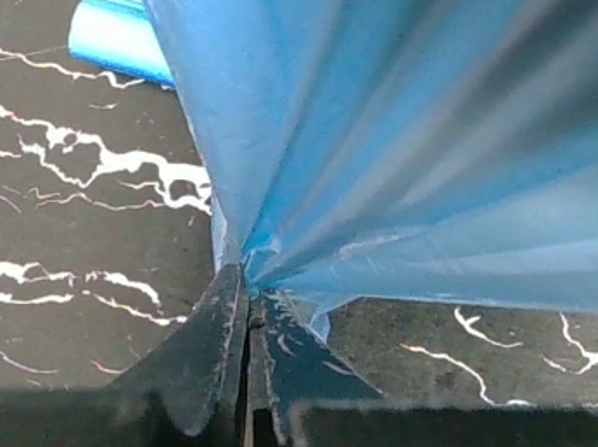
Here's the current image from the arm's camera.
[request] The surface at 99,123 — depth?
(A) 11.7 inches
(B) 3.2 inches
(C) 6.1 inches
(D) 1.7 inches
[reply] A
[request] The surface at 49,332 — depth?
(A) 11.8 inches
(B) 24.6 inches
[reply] A
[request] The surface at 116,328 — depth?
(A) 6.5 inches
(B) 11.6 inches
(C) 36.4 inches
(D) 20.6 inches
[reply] B
